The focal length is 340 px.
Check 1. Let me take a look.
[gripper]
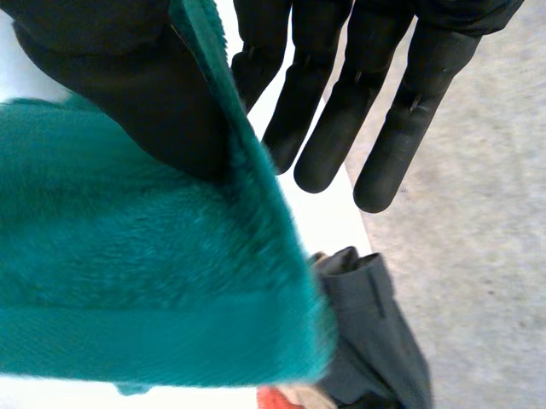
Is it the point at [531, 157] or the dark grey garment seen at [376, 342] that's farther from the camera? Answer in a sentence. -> I think the point at [531, 157].
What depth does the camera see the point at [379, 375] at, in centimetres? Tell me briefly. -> 31.4 centimetres, roughly.
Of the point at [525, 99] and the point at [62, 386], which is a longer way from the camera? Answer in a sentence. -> The farther one is the point at [525, 99].
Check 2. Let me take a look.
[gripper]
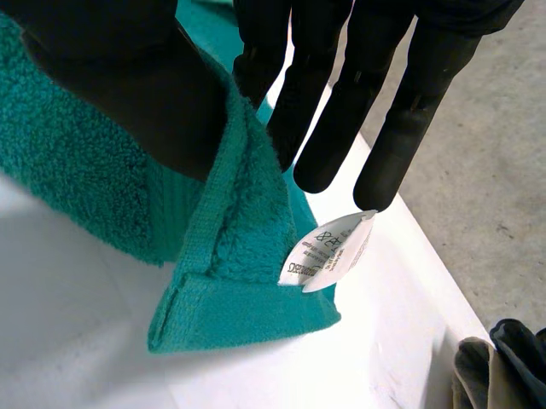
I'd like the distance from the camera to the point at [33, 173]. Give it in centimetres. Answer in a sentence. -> It's roughly 14.8 centimetres from the lens.
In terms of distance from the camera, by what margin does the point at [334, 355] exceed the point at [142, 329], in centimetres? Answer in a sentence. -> The point at [334, 355] is 8.6 centimetres farther back.
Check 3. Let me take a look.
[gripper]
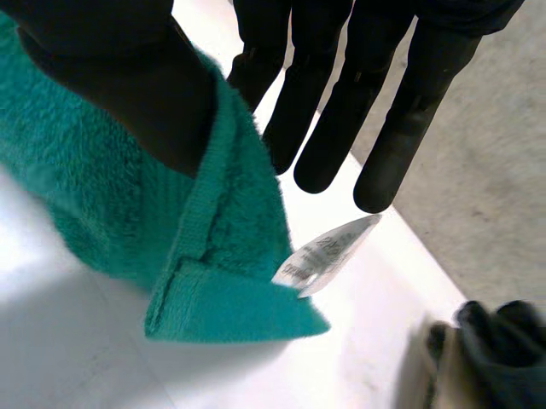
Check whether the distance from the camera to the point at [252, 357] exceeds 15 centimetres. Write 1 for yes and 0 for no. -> 1
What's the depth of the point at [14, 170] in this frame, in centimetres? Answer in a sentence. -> That's 19.7 centimetres.
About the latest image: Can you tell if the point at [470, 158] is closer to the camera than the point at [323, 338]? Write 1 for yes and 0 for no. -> 0
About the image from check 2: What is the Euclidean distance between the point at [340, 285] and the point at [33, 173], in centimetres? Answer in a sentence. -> The distance is about 23.0 centimetres.
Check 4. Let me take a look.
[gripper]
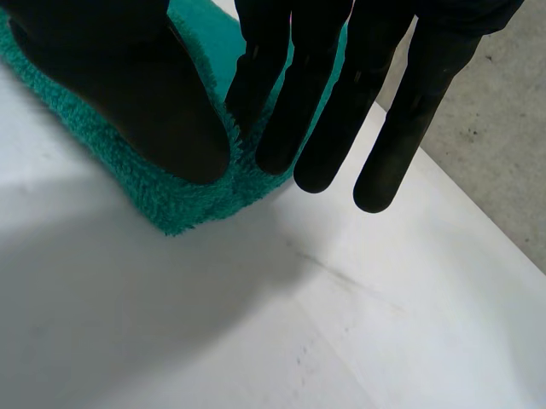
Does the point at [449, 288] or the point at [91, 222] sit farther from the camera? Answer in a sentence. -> That's the point at [449, 288].
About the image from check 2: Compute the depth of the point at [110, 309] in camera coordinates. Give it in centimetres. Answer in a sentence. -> The camera is 14.3 centimetres from the point at [110, 309].
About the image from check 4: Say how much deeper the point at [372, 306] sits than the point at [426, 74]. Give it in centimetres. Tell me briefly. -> 7.4 centimetres behind.
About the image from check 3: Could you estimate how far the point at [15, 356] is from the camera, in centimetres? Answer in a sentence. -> I'd estimate 15.8 centimetres.
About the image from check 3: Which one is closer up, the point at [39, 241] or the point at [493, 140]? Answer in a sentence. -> It looks like the point at [39, 241] is nearer.
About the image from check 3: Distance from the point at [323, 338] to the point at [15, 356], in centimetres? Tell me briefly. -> Just about 22.3 centimetres.
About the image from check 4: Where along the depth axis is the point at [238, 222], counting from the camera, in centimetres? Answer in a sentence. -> The camera is 16.5 centimetres from the point at [238, 222].
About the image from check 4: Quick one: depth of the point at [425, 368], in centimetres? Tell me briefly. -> Looks like 17.7 centimetres.
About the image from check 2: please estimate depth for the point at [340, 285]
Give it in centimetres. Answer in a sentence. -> Its depth is about 28.5 centimetres.
